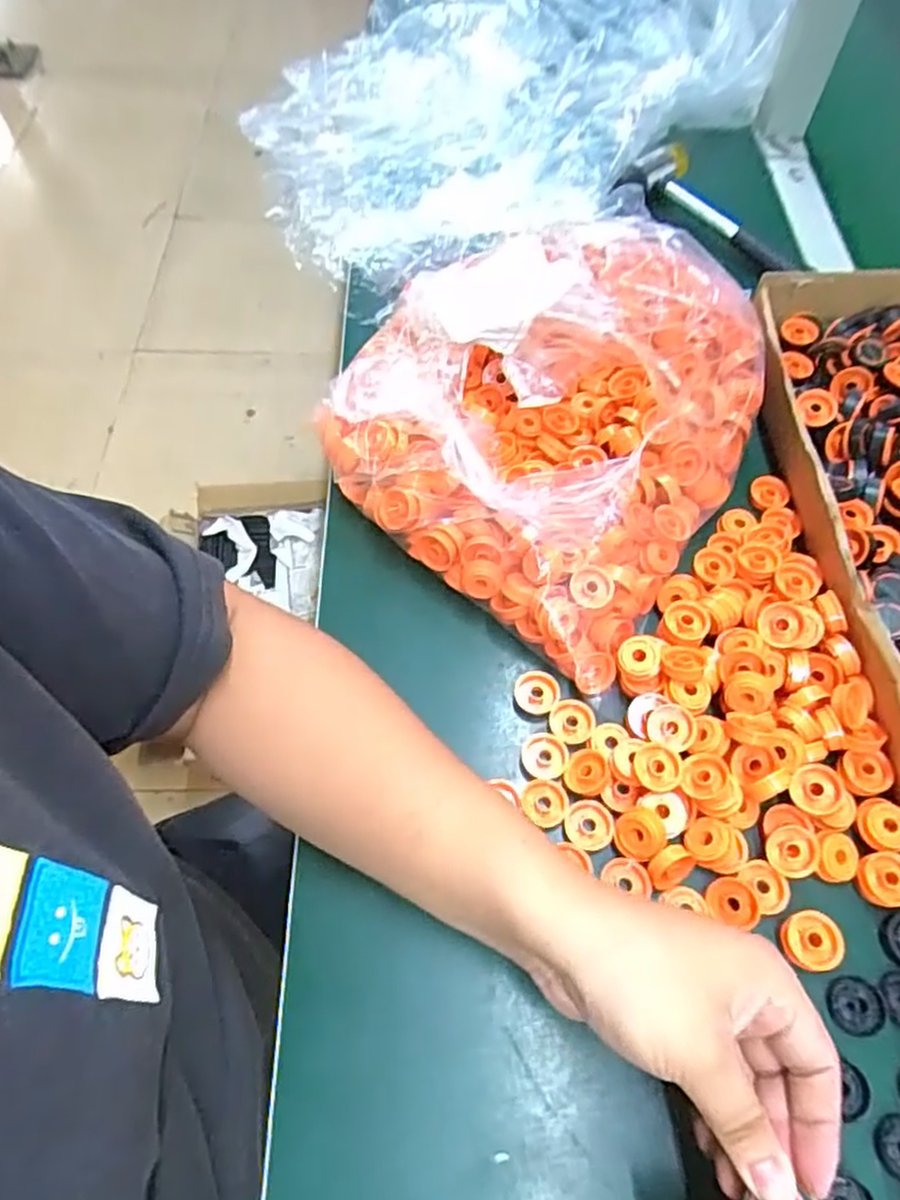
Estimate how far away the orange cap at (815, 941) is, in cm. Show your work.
Edges: (779, 942), (845, 942)
Real size ~ 3.2 cm
Size in the image = 845 - 779 = 66 px
Focal length ~ 710 px
Distance from the camera = focal length * real size / size in the image = 710 * 3.2 / 66 = 34.4 cm
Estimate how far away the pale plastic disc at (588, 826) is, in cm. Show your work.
Edges: (588, 799), (588, 853)
Real size ~ 2.9 cm
Size in the image = 853 - 799 = 54 px
Distance from the camera = focal length * real size / size in the image = 710 * 2.9 / 54 = 38.1 cm
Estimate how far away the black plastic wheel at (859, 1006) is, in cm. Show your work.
Edges: (856, 976), (856, 1036)
Real size ~ 2.9 cm
Size in the image = 1036 - 976 = 60 px
Distance from the camera = focal length * real size / size in the image = 710 * 2.9 / 60 = 34.3 cm
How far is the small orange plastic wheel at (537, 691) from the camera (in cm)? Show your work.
Edges: (513, 694), (561, 694)
Real size ~ 2.8 cm
Size in the image = 561 - 513 = 48 px
Distance from the camera = focal length * real size / size in the image = 710 * 2.8 / 48 = 41.4 cm
